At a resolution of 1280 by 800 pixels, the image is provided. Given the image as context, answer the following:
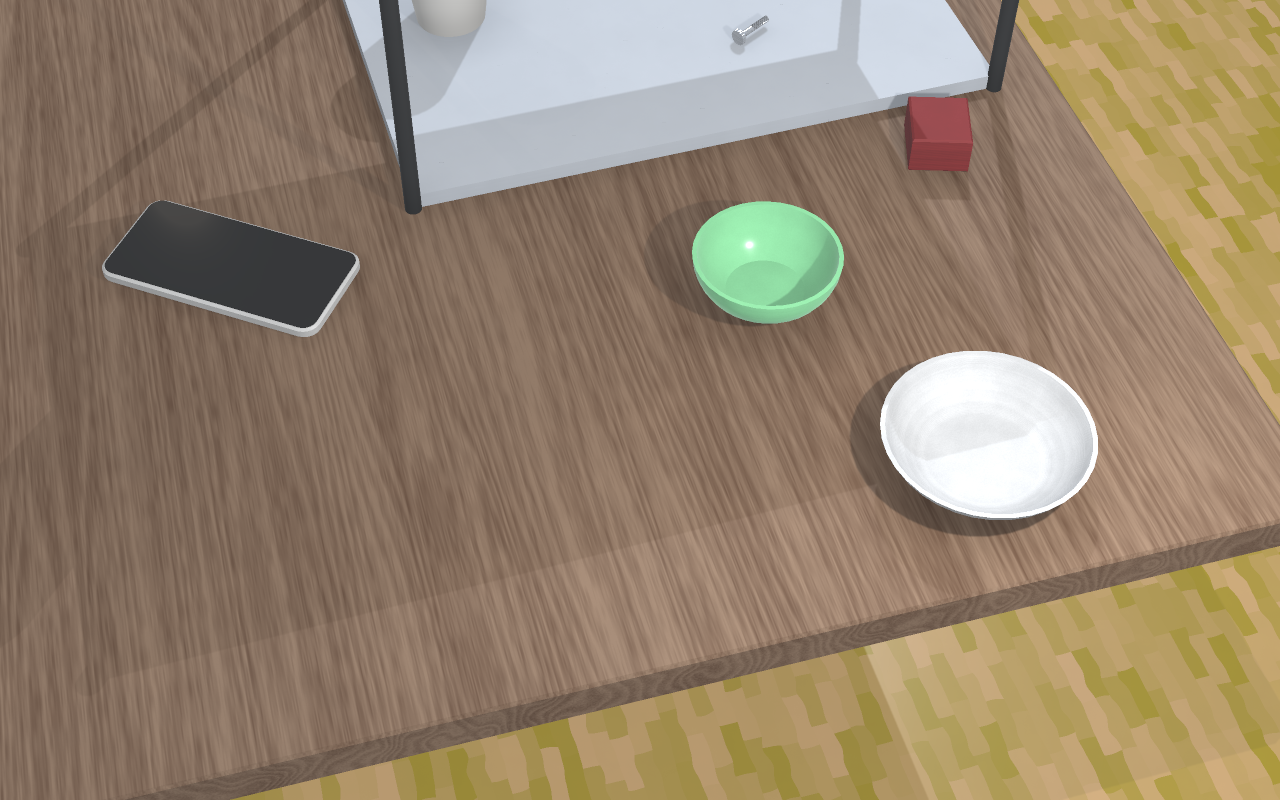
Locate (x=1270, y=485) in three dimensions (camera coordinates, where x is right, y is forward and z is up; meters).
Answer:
(0.382, 1.110, -0.052)

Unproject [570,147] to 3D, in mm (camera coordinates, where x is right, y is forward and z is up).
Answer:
(-49, 1285, 177)

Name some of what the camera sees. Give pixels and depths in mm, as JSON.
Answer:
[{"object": "bolt", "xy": [742, 35], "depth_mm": 1350}, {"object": "bowl", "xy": [989, 435], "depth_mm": 1129}]

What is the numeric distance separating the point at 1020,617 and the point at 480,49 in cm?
79.2

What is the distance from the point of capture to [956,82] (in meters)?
1.333

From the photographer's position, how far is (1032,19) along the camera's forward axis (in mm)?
2365

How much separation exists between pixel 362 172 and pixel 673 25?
26.6 cm

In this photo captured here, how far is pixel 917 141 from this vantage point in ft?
4.159

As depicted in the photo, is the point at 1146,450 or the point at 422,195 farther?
the point at 422,195

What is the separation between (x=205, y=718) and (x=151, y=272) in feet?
1.121

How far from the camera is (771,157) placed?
129.7cm

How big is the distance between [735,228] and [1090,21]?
4.297 feet

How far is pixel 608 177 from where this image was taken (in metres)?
1.283

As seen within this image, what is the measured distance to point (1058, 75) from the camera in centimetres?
229.3

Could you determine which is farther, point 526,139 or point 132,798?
point 526,139

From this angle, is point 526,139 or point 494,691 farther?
point 526,139

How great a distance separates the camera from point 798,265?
121.9 centimetres

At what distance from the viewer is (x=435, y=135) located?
1.292m
